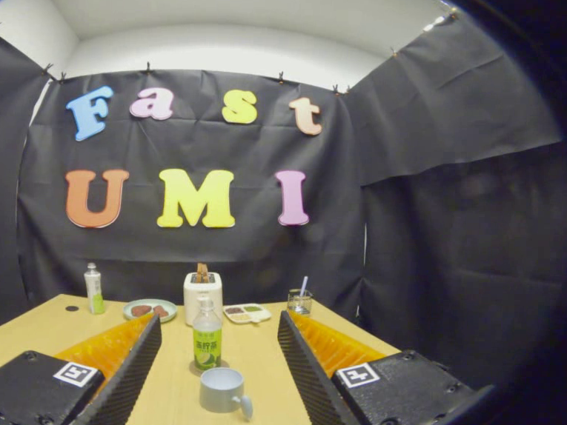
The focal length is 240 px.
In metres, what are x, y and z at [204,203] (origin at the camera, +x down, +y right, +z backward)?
(-0.044, -0.343, -1.002)

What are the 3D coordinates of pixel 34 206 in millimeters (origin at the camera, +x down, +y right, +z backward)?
(-50, -1048, -599)

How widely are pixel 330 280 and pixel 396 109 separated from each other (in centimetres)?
105.0

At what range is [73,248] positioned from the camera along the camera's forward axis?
2.313 ft

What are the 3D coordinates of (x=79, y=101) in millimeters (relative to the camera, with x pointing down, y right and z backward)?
(-704, -983, -752)

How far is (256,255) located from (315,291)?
0.389 metres

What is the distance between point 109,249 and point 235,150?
0.777 meters

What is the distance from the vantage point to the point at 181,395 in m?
0.282

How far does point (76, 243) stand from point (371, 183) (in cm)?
147.0

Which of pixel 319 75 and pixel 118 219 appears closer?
pixel 118 219

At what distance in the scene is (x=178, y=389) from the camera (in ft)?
0.987

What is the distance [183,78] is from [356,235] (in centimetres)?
134.4

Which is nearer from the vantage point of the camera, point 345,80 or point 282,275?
point 282,275

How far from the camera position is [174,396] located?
274 mm

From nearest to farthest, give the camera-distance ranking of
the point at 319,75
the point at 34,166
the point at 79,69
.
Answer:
the point at 34,166, the point at 79,69, the point at 319,75

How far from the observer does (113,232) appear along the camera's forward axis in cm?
81.3

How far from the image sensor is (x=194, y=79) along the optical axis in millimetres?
1041

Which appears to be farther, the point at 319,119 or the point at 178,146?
the point at 319,119

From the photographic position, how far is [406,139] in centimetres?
96.9

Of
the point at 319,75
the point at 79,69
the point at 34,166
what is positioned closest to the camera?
the point at 34,166

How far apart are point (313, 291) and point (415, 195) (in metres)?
0.727

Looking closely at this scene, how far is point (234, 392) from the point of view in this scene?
266 millimetres

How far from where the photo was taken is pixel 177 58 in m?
1.025
